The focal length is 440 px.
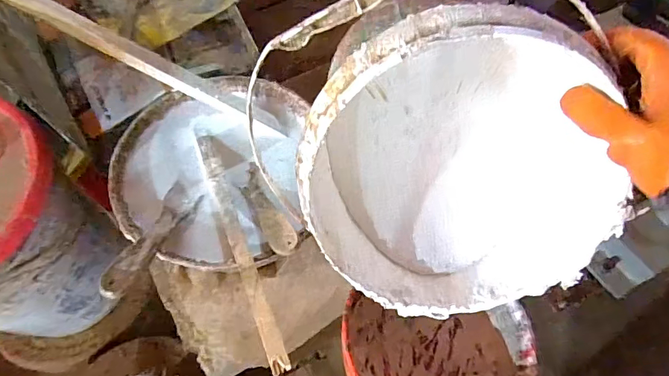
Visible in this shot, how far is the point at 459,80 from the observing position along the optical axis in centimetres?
53.7

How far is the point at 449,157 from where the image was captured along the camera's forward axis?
48.6 centimetres

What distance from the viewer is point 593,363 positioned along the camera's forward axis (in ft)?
4.030

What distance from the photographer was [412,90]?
53.2cm

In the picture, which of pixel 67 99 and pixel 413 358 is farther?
pixel 67 99

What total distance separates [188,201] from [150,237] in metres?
0.069

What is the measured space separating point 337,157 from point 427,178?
3.95 inches

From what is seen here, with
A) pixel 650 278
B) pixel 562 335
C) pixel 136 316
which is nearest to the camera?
pixel 136 316

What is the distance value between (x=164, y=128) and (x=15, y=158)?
0.664 ft

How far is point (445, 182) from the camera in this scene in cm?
47.2

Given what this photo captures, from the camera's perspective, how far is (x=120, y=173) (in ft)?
1.813

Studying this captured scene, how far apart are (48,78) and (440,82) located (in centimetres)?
54.5

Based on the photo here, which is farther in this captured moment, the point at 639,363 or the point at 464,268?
the point at 639,363

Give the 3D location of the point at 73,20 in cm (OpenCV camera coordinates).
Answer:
(-31.4, -20.2, 52.7)

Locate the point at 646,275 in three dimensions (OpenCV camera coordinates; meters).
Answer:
(0.824, 0.232, 1.156)

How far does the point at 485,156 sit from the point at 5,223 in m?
0.586

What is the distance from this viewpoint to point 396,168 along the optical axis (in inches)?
18.88

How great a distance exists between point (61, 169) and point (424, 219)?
51.6cm

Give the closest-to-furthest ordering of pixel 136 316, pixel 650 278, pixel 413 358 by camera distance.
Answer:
pixel 413 358, pixel 136 316, pixel 650 278

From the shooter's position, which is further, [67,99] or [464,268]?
[67,99]

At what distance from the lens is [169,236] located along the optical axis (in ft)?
1.688

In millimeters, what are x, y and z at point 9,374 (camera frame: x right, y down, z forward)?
(-872, 501, 1175)

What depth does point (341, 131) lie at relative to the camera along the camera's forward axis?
496mm
